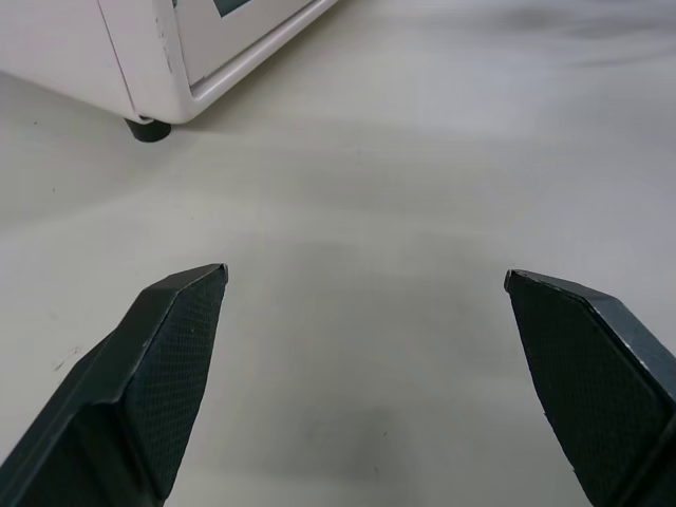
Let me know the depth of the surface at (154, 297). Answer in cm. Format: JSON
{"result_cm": 7}
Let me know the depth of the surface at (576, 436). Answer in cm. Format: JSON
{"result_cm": 7}
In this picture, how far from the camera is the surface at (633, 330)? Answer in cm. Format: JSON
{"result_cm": 7}
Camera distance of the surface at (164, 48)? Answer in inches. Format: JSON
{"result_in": 6}
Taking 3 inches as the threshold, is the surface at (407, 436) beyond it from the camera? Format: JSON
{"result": true}
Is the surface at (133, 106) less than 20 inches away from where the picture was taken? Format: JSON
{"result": true}
